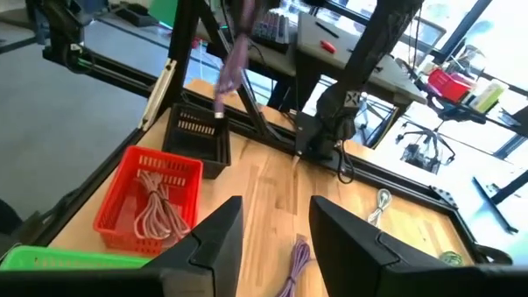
Input: how much sideways and how much vertical for the gripper to target the green basket near (26,258)
Report lengths in centimeters. Count right and up as positive.
Output: (-23.2, -13.2)
Input: How far apart are the fingertips and the red basket near (180,169), in centimeters?
Output: 36.5
Input: What is the remaining forward travel for the fingers to reach the green basket near (26,258), in centimeters?
Output: 12.6
